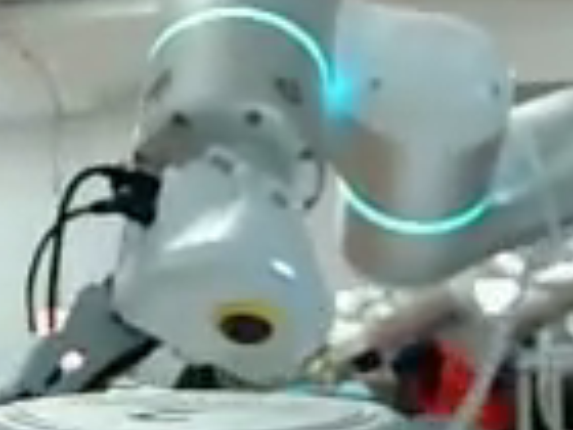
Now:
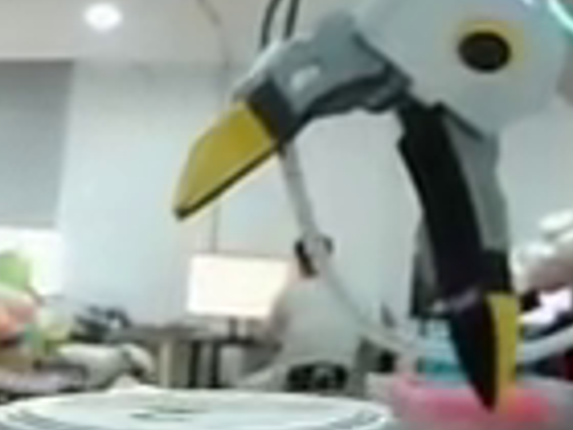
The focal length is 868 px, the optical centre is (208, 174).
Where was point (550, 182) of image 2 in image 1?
hidden
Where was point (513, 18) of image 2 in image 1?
[272, 295]
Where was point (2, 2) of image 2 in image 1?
out of view
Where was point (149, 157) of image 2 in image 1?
out of view
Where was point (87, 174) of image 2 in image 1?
out of view
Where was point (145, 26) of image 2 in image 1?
out of view
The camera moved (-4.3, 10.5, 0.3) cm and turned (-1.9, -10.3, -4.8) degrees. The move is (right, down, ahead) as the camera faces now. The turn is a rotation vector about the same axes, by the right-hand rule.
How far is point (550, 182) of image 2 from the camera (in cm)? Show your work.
In image 1: hidden, so can't triangulate
Depth ≈ 458.7 cm
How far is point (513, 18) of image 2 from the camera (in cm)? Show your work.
In image 1: (272, 295)
Lens distortion: too large to triangulate
Depth ≈ 32.6 cm
